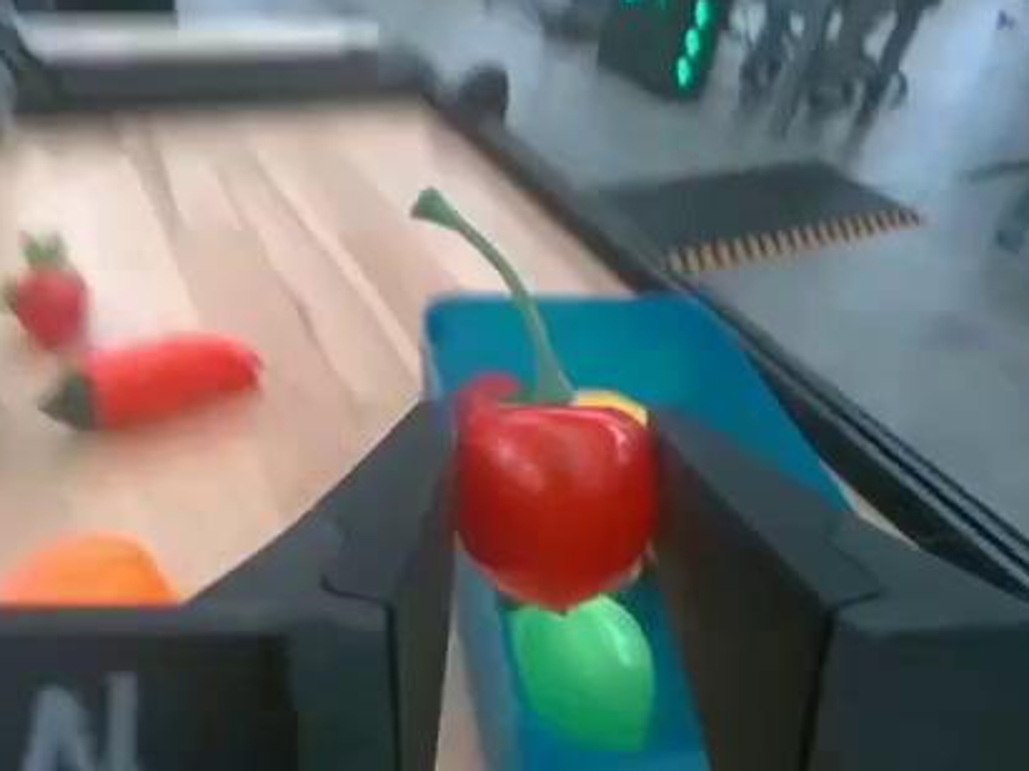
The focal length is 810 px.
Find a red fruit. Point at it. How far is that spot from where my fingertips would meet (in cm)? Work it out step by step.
Where the fingertips would meet: pixel (532, 452), depth ≈ 10.9 cm
Red fruit: pixel (43, 294), depth ≈ 35.8 cm
Forward = object depth − fingertip depth = 35.8 − 10.9 = 24.9 cm
Right of the fingertips ≈ -19.3 cm
Down from the fingertips ≈ -2.8 cm
Straight-line distance = √(forward² + right² + down²) = √(24.9² + (-19.3)² + (-2.8)²) = 31.6 cm
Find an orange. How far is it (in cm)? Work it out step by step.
Location: (93, 569)
Opposite edges: (16, 569), (161, 569)
Size in the image = 161 − 16 = 145 px
True size ≈ 4.2 cm
Depth = focal length × true size / size in the image = 810 × 4.2 / 145 = 23.5 cm
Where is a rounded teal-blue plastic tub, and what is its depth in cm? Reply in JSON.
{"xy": [644, 346], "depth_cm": 35.2}
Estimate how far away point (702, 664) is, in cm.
7.0
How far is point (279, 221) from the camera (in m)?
0.49
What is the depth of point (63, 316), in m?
0.36
